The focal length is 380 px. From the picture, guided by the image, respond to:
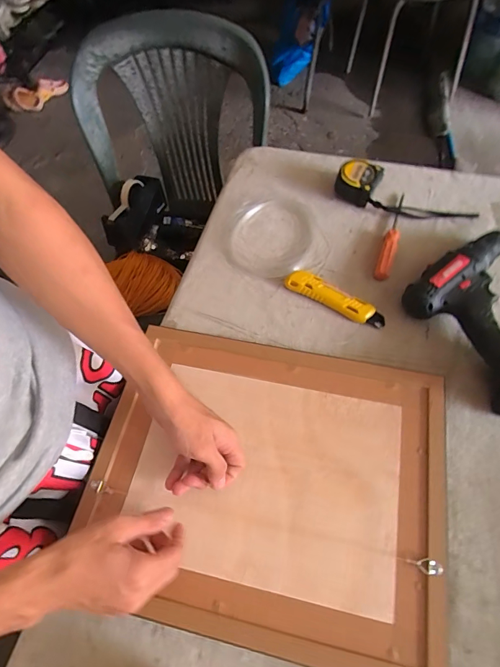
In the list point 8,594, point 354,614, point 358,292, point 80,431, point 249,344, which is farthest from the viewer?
point 358,292

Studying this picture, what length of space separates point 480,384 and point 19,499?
0.529 metres

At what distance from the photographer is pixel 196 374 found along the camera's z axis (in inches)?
18.97

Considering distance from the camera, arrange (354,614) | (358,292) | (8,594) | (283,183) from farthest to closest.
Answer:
(283,183) → (358,292) → (354,614) → (8,594)

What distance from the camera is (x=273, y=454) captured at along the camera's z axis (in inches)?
16.80

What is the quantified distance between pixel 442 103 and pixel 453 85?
0.782ft

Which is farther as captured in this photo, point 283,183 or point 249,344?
point 283,183

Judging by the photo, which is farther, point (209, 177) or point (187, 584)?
point (209, 177)

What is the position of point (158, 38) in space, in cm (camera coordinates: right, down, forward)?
(-20.0, -64.5, 83.7)

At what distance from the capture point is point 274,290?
0.565 metres

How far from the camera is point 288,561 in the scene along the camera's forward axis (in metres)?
0.382

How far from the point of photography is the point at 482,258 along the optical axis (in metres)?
0.506

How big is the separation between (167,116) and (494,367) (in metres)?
0.936

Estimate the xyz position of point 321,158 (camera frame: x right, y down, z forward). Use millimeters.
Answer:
(129, -316, 688)

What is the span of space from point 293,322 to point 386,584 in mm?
318

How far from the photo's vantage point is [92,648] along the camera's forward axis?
373 mm

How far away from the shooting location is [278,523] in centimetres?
39.7

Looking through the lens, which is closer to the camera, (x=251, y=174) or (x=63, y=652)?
(x=63, y=652)

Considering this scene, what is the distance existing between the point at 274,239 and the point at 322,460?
348 millimetres

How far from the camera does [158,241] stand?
3.684 ft

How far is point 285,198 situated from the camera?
64.7cm

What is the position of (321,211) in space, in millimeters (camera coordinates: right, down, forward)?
(117, -201, 629)

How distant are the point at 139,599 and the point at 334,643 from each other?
184 mm
